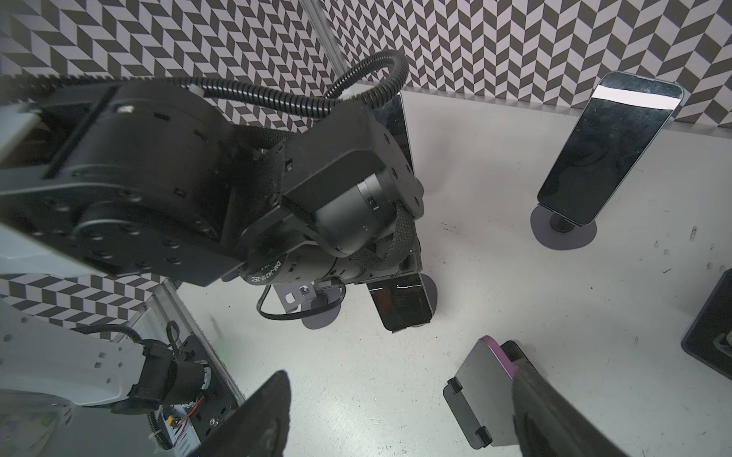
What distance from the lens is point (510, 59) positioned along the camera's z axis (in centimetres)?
48.9

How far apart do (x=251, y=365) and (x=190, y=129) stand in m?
0.456

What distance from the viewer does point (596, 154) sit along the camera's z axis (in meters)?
0.288

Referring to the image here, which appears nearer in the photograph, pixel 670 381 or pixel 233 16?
pixel 670 381

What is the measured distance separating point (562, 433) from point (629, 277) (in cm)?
36.9

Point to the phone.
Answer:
(400, 305)

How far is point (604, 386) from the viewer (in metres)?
0.289

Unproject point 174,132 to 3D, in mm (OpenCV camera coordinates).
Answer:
(-95, -44, 110)

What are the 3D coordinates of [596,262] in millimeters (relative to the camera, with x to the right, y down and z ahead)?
(273, 25, 346)

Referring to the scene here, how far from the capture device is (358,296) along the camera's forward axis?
442mm

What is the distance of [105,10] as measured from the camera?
43.3 centimetres

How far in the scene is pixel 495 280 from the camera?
379 mm

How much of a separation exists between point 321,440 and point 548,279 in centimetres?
38.8

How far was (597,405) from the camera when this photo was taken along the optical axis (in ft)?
0.934

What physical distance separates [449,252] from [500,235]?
0.272 ft

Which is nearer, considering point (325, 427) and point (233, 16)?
point (325, 427)

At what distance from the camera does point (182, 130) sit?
0.113m
